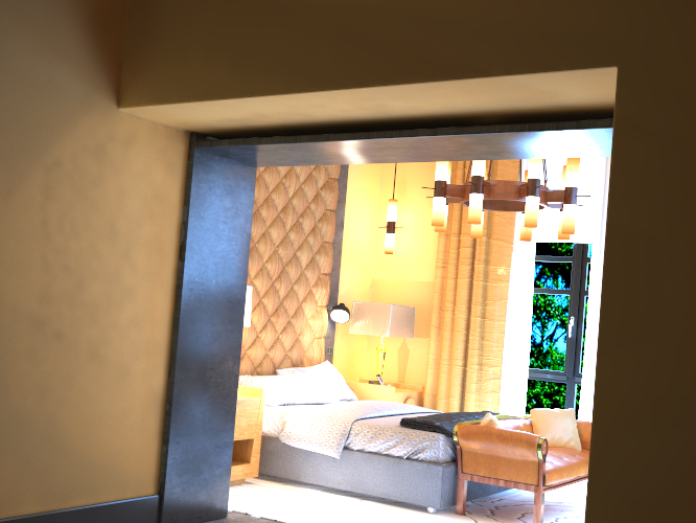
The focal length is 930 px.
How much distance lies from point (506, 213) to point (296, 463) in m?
3.21

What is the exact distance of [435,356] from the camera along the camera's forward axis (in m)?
8.71

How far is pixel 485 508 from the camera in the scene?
21.2 ft

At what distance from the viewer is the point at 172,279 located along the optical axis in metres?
5.05

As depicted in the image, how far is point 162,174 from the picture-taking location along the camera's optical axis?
16.3 ft

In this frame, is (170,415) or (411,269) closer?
(170,415)

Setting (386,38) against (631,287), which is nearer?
(631,287)

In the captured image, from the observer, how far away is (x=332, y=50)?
402 cm

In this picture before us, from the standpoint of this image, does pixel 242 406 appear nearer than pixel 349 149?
No

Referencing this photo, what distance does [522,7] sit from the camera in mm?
3589

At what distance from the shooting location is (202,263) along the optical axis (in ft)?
17.1

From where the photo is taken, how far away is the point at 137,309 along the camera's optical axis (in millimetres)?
4821

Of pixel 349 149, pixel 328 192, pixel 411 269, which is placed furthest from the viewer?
pixel 411 269

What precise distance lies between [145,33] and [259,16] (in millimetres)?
709

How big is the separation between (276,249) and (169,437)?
3.03m

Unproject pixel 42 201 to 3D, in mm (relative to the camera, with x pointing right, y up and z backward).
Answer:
(-1425, 281, -4268)

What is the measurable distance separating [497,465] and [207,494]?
195cm

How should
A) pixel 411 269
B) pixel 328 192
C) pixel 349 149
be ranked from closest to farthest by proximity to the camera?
pixel 349 149 → pixel 328 192 → pixel 411 269

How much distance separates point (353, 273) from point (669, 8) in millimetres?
5913

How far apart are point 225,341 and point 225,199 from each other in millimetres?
830

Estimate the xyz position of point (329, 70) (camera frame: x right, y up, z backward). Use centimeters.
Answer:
(-8, 82, -402)

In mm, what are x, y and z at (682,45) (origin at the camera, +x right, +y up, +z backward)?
(1147, 739, -3267)

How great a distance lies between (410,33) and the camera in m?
3.83
